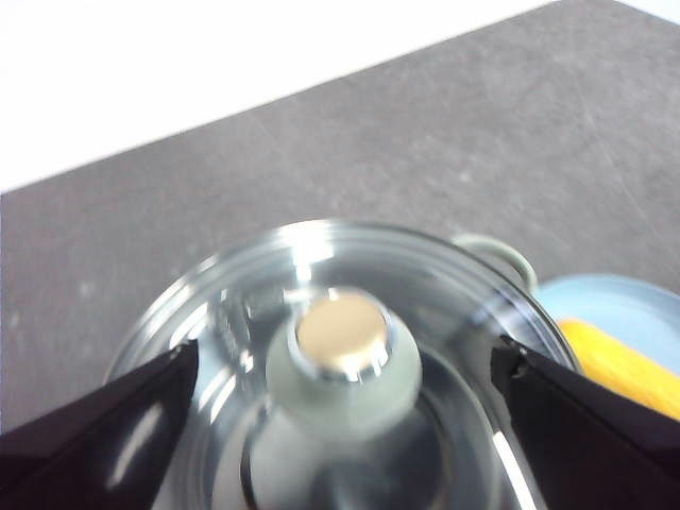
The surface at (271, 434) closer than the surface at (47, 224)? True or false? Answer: true
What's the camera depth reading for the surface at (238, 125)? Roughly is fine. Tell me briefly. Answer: It's roughly 0.64 metres from the lens.
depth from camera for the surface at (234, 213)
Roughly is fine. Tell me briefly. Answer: Approximately 0.53 metres.
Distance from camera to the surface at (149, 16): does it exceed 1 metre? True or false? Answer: false
